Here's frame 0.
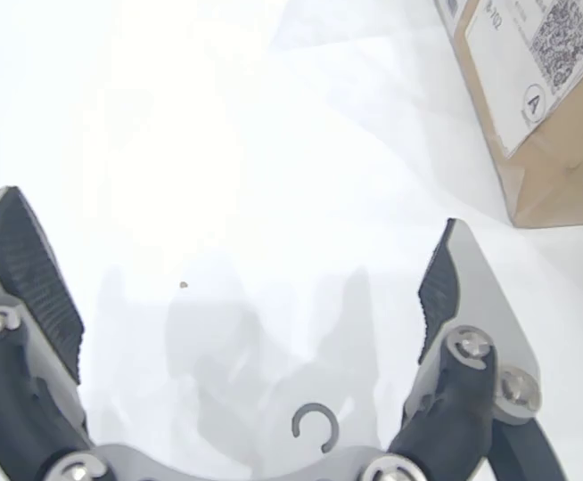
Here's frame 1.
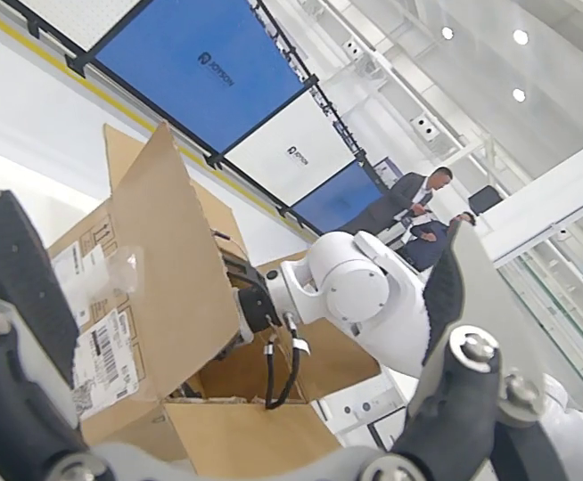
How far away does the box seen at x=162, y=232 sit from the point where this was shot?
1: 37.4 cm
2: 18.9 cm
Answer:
1
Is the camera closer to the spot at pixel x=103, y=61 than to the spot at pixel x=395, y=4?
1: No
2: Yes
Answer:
2
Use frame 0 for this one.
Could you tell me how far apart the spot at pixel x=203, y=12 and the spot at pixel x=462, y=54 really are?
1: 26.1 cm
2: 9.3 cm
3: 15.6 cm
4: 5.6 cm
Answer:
3
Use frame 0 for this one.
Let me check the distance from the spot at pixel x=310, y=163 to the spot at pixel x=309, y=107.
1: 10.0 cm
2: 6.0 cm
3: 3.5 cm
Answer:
3
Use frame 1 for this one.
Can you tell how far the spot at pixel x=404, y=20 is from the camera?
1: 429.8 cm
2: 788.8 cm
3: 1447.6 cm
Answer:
2
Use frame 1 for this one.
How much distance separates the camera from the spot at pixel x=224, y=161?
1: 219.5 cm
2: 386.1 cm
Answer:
2
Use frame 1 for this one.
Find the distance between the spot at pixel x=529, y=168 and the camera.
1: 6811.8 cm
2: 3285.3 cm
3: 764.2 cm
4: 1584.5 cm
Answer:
3
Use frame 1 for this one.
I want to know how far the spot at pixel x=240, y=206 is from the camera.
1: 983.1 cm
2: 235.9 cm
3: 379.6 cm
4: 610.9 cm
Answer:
3
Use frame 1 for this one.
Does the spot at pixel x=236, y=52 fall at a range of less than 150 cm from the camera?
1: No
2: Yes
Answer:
1
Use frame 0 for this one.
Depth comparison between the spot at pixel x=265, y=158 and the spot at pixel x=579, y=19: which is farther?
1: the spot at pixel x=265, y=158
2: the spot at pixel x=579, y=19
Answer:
1
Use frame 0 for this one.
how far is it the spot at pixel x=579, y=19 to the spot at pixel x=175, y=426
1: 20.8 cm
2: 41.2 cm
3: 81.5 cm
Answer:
1
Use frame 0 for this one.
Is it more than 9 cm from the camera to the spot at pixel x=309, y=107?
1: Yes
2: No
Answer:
1
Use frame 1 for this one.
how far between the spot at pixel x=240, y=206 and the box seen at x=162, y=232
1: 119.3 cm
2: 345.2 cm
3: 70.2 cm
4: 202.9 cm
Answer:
2
